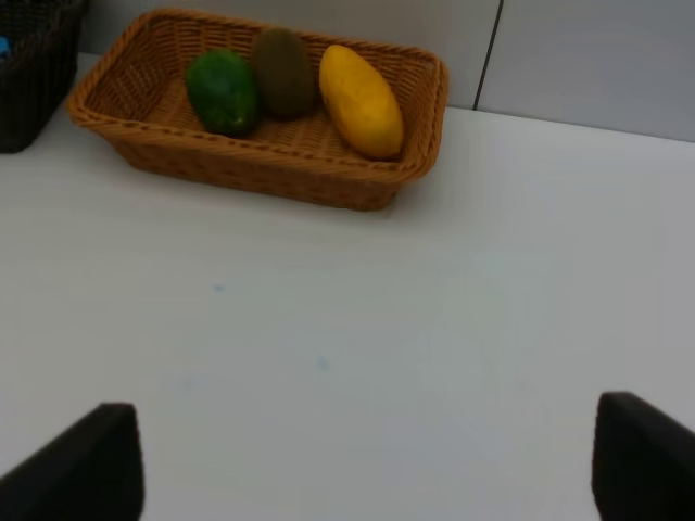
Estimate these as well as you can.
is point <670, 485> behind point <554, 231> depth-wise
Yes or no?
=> no
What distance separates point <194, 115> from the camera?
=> approximately 63.2 cm
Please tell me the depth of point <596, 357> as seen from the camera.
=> approximately 48.0 cm
